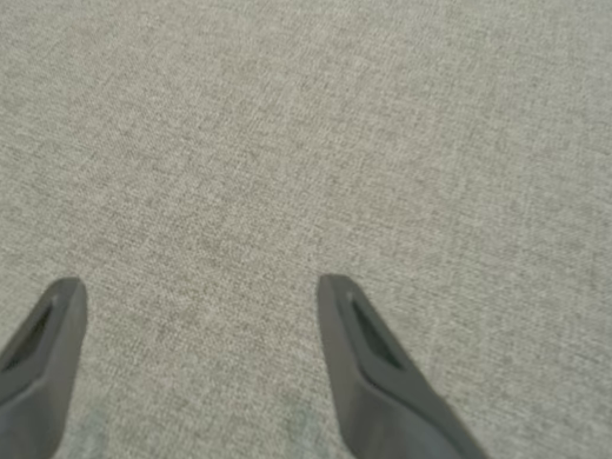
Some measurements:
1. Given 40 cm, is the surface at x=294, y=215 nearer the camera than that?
Yes
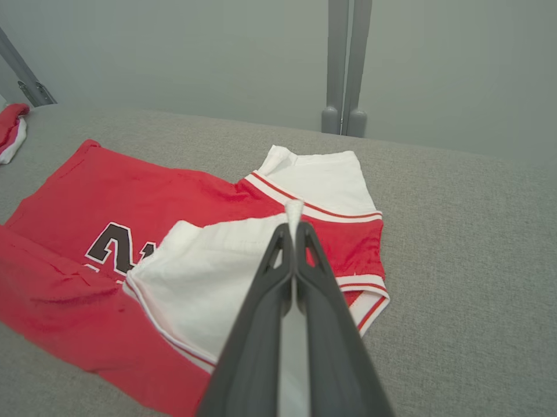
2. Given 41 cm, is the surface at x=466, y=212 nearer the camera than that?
Yes
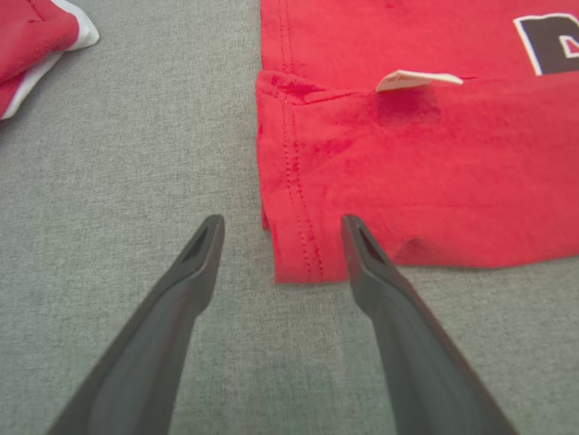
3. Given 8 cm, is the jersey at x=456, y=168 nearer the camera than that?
No
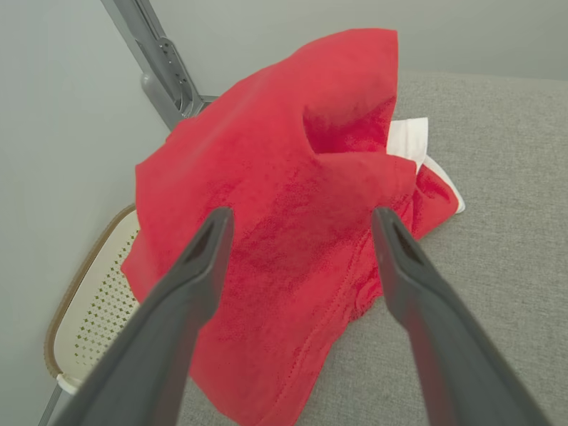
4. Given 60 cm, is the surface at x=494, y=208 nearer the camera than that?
Yes
